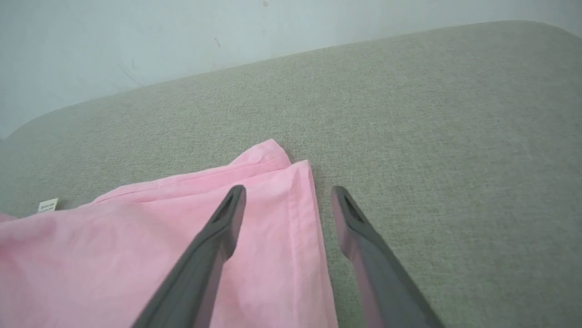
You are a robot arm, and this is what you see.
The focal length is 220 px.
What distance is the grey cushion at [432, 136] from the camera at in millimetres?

190 millimetres

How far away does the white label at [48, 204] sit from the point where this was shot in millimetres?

233 millimetres

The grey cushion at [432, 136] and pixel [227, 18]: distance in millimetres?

442 millimetres

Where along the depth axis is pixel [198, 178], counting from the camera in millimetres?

196 millimetres

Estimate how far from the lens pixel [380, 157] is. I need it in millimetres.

185 millimetres

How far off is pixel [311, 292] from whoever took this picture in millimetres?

130 millimetres

